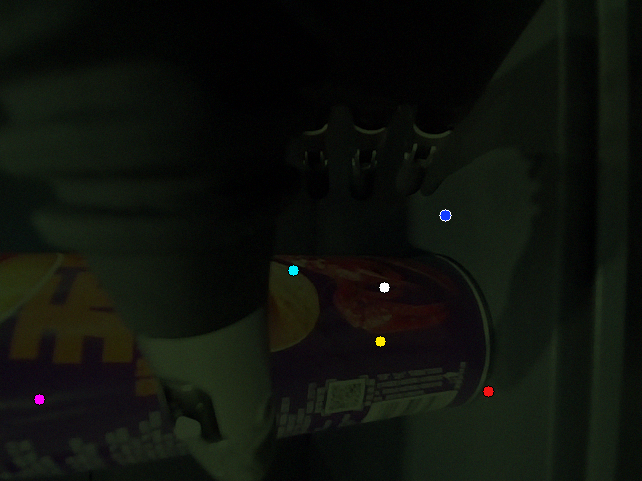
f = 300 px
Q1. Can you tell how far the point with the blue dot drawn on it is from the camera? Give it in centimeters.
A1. 16.9 cm

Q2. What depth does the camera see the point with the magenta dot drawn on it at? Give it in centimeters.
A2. 8.5 cm

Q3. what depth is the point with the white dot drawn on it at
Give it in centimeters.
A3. 13.4 cm

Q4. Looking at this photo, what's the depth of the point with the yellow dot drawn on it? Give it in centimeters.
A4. 12.2 cm

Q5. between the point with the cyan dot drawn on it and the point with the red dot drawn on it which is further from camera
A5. The point with the red dot drawn on it

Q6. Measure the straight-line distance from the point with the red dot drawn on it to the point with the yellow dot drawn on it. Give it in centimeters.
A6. 6.9 cm

